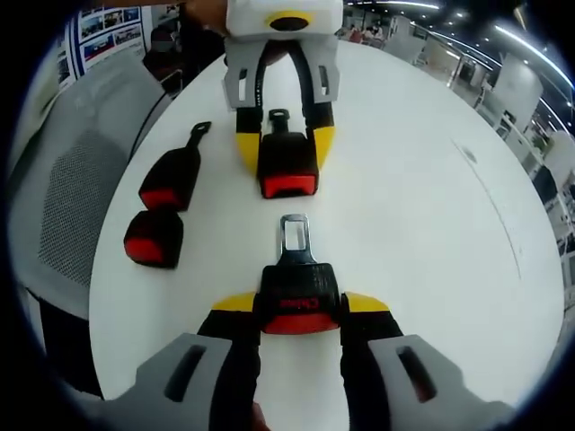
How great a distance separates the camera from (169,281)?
0.424ft

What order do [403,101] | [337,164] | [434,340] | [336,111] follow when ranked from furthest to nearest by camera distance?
[403,101] → [336,111] → [337,164] → [434,340]

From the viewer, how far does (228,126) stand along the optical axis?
24.9 cm

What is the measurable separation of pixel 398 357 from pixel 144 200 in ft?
0.678

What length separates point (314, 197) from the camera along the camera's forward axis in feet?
0.600

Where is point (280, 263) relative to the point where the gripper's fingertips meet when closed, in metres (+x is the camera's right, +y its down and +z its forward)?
(-0.013, -0.027, 0.010)

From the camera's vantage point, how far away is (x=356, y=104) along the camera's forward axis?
0.287 metres

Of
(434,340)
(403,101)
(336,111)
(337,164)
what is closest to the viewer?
(434,340)

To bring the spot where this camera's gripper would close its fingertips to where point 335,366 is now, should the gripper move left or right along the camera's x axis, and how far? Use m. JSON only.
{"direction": "right", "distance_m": 0.026}

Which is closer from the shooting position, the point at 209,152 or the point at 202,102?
the point at 209,152

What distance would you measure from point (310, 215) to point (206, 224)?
9.5cm

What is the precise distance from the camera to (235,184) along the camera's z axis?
0.613 feet

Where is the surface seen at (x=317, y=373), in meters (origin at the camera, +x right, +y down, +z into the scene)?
(0.017, 0.112, 0.100)

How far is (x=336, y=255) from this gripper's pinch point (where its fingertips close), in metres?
0.051

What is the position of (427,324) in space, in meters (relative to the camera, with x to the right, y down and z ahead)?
(0.119, 0.096, 0.117)

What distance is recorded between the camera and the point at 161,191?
136 millimetres

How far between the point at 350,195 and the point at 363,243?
54 mm

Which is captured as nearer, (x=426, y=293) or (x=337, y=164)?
(x=426, y=293)

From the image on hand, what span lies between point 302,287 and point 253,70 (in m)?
0.164

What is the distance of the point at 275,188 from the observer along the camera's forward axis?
0.162 m

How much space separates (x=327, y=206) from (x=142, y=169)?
9.82 inches

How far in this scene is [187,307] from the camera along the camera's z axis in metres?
0.120

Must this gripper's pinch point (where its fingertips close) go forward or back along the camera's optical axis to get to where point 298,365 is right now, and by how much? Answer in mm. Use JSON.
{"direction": "back", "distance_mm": 22}

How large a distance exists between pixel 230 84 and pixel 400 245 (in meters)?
0.205

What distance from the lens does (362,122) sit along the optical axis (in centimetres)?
26.0

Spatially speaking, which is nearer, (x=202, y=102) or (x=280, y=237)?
(x=280, y=237)

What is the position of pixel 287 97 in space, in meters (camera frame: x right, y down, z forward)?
(-0.009, -0.209, 0.289)
